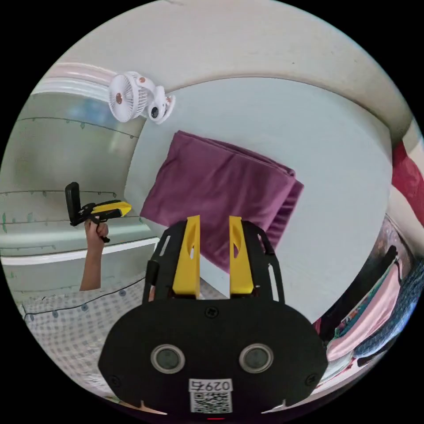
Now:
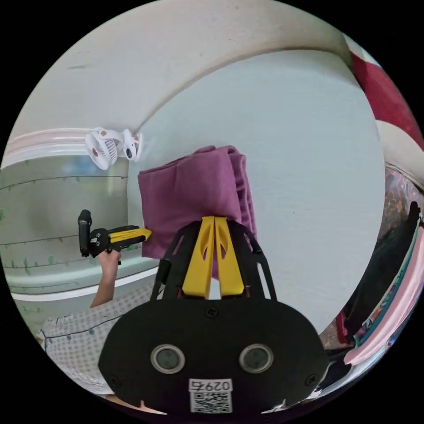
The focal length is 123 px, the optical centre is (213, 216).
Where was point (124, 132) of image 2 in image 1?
[158, 89]
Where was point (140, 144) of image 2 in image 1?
[171, 107]
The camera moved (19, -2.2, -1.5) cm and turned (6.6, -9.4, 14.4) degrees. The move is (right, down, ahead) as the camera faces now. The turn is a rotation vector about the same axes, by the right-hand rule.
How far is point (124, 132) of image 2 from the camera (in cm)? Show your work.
Same point in image 1: (158, 89)
Lens distortion: too large to triangulate
Depth by eye ≈ 56.1 cm
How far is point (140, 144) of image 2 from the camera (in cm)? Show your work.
Same point in image 1: (171, 107)
Lens distortion: too large to triangulate
Depth by eye ≈ 64.3 cm
